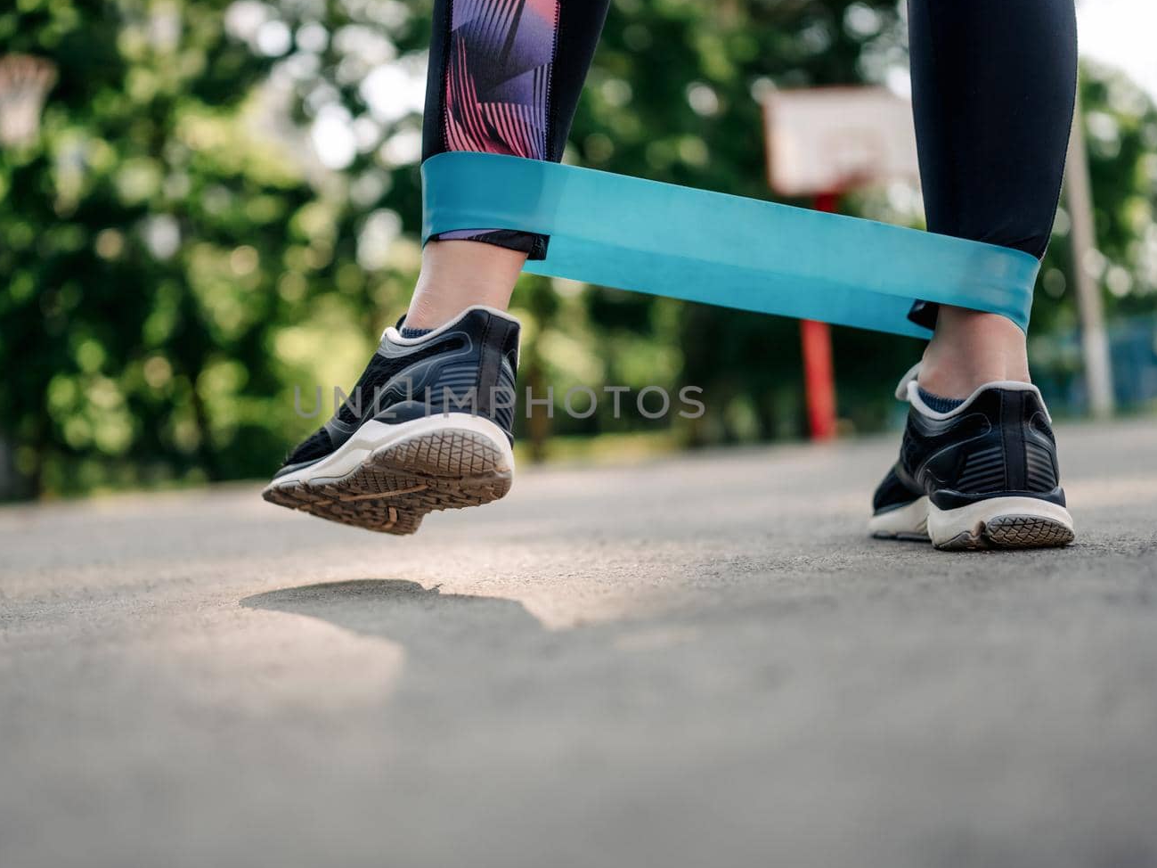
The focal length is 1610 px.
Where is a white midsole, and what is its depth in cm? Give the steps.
Pixel: (394, 436)
Endpoints: (274, 479), (496, 424)
Apparent size = sqrt((496 - 274)^2 + (479 - 424)^2) = 229 px
Actual size ≈ 13.4 cm
Depth = focal length * actual size / apparent size = 1610 * 13.4 / 229 = 94.2 cm
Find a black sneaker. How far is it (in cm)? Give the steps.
Pixel: (415, 430)
Endpoints: (313, 513), (517, 345)
Apparent size = sqrt((517 - 313)^2 + (513 - 345)^2) = 264 px
Actual size ≈ 15.7 cm
Depth = focal length * actual size / apparent size = 1610 * 15.7 / 264 = 95.7 cm
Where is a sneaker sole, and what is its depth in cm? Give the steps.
Pixel: (403, 474)
Endpoints: (264, 497), (509, 452)
Apparent size = sqrt((509 - 264)^2 + (497 - 452)^2) = 249 px
Actual size ≈ 14.6 cm
Depth = focal length * actual size / apparent size = 1610 * 14.6 / 249 = 94.4 cm
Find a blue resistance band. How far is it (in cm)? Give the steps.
Pixel: (721, 246)
Endpoints: (422, 191), (1030, 298)
Apparent size = sqrt((1030 - 422)^2 + (298 - 191)^2) = 617 px
Actual size ≈ 38.0 cm
Depth = focal length * actual size / apparent size = 1610 * 38.0 / 617 = 99.2 cm
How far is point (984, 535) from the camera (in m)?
0.97
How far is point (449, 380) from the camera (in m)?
0.94
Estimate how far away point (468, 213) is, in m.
0.96
